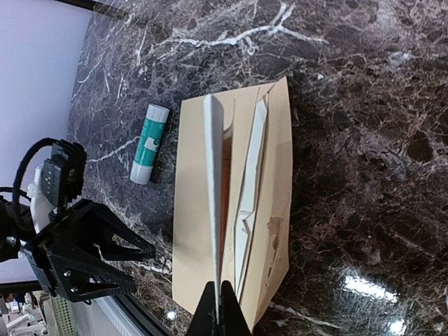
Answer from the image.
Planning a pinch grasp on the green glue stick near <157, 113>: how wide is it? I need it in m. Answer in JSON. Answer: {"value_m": 0.022}
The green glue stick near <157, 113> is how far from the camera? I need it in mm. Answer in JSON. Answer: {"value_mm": 240}
